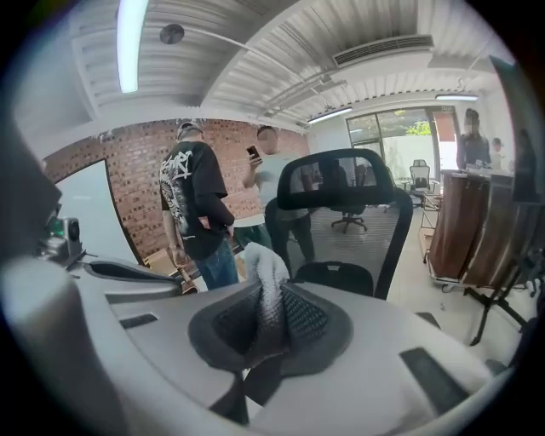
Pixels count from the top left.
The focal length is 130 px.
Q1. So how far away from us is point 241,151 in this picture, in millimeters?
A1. 2093 mm.

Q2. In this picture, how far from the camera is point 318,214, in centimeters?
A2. Looks like 38.8 cm.

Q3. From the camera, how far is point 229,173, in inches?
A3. Around 77.9 in.

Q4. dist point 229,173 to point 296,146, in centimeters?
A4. Best guess: 212.1 cm.

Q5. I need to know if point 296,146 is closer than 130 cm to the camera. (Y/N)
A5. N

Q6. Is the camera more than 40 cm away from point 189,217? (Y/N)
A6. Y

